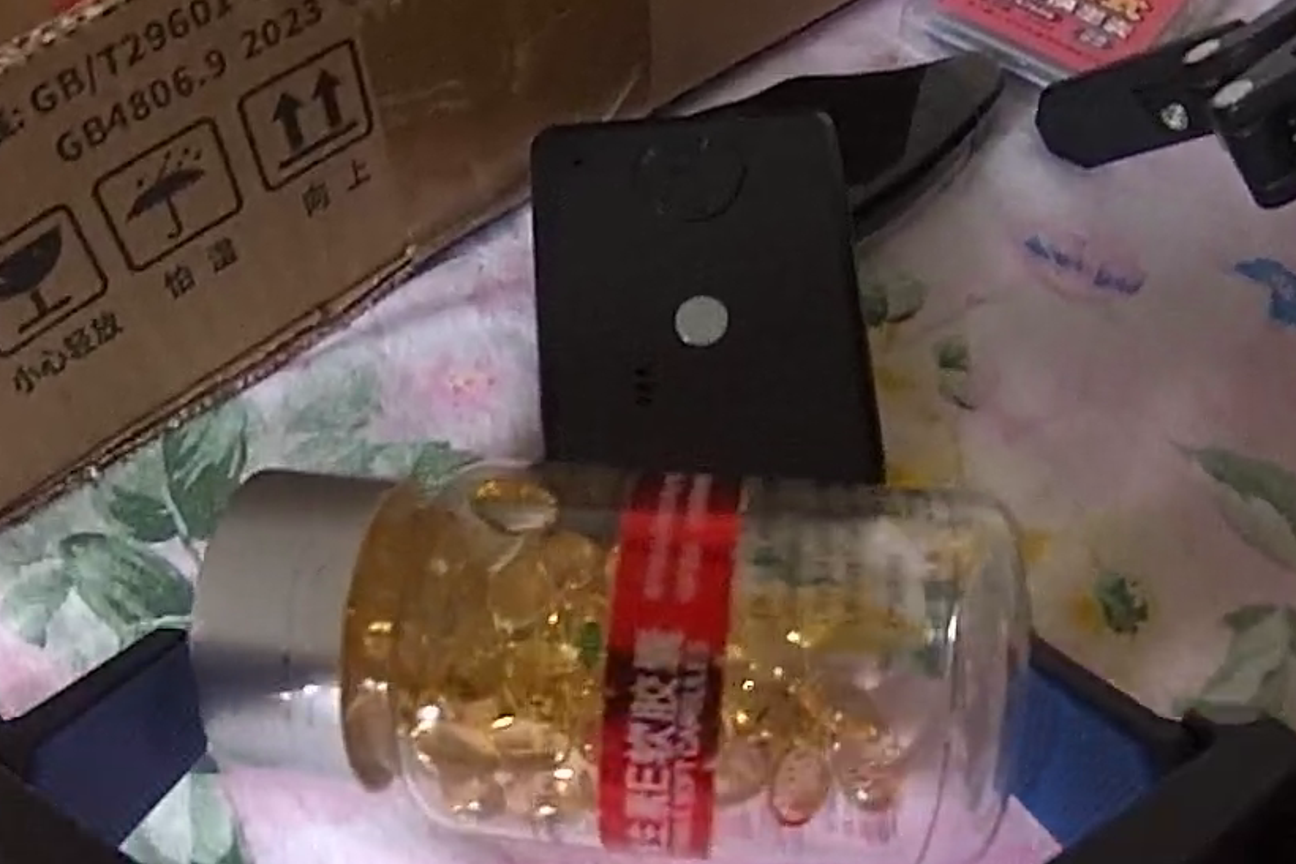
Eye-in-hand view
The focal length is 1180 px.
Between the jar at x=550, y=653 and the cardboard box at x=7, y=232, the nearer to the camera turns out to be the jar.
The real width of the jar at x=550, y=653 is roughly 4.3 centimetres.
